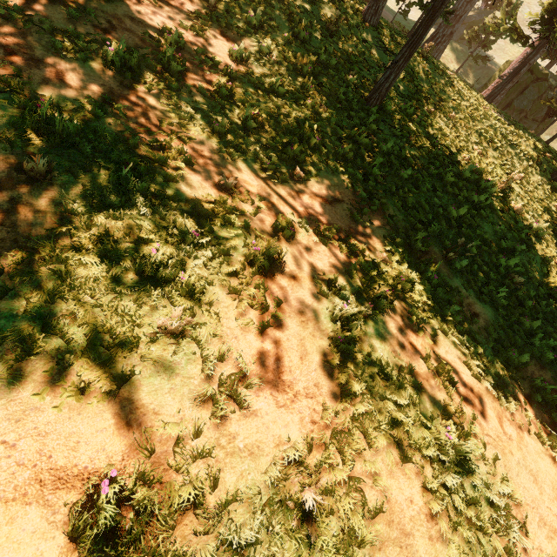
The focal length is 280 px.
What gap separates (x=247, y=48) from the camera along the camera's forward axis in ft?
30.9

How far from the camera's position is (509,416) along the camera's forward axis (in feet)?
18.3

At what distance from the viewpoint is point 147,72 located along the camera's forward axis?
6734 mm

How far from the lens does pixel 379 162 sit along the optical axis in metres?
8.59

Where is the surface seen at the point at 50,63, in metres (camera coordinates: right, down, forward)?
(-4.50, -4.24, 5.51)

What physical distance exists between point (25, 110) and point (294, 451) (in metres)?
6.38

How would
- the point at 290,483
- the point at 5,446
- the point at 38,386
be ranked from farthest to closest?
the point at 290,483, the point at 38,386, the point at 5,446

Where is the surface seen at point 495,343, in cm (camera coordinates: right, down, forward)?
(538, 161, 689)

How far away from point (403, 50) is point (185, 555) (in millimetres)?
13082

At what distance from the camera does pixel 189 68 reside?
7.64 meters

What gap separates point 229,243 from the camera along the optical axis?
15.7 ft

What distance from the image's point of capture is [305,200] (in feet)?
22.5

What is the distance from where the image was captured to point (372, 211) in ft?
26.1

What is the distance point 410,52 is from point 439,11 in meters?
1.12

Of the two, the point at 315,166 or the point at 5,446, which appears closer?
the point at 5,446

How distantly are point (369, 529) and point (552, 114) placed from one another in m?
33.6

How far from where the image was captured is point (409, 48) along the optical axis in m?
9.12

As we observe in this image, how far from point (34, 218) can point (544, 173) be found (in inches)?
777

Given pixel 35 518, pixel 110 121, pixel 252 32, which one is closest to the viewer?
pixel 35 518

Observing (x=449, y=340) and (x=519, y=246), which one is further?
(x=519, y=246)

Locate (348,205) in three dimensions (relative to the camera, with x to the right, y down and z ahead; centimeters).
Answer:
(192, -199, 762)

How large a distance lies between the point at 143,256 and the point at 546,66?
1535 inches

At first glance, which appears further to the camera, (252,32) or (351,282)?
(252,32)
